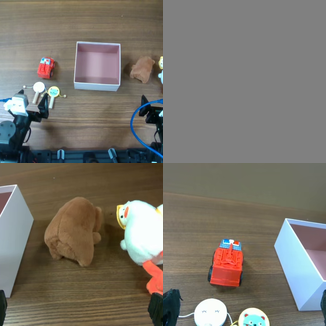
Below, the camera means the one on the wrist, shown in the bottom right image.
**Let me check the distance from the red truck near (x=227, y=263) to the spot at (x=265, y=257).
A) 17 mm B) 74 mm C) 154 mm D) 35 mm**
C

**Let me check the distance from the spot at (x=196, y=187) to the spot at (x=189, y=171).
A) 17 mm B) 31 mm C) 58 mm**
C

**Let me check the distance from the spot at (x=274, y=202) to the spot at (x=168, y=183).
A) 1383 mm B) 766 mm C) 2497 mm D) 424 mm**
D

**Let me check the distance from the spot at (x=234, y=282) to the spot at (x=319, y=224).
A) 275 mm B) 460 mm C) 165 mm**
A

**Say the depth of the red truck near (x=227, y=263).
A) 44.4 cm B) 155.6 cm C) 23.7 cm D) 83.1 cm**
C

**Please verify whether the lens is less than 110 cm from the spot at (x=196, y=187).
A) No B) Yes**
B

